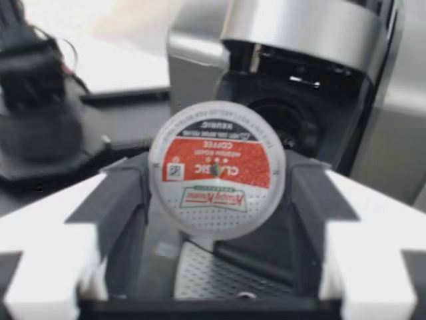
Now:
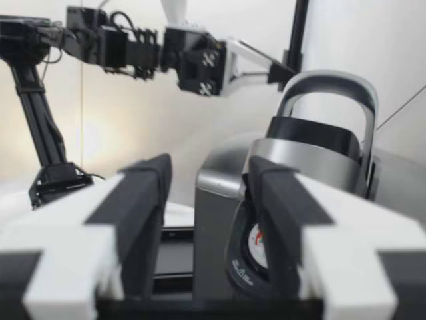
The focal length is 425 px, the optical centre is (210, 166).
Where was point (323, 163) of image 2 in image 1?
[332, 22]
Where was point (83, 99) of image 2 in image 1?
out of view
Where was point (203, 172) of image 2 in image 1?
[174, 34]
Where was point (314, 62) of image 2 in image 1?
out of view
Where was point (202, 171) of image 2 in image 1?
[173, 32]
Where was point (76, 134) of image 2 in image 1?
out of view
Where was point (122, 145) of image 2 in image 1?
out of view
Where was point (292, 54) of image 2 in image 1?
out of view
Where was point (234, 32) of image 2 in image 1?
out of view
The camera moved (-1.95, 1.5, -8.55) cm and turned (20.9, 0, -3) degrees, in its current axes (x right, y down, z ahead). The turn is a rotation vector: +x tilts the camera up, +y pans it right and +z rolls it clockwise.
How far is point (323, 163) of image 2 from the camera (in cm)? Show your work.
Same point in image 1: (332, 22)
Lens distortion: small
Corrected for the turn = (332, 22) rotated by (-20.9, 0, 3) degrees = (329, 188)
Disparity in y = 188 - 163 = 25 px
Pixels from centre = 188 - 166 = 22 px
Depth = (focal length · move down - pixels from centre · move ahead) / disparity = (425 · 1.5 - 22 · (-8.55)) / 25 = (637.5 - (-188.1)) / 25 = 825.6 / 25 = 33.0 cm
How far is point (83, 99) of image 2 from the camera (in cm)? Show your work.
Same point in image 1: out of view, so can't triangulate
Estimated depth ≈ 100.3 cm
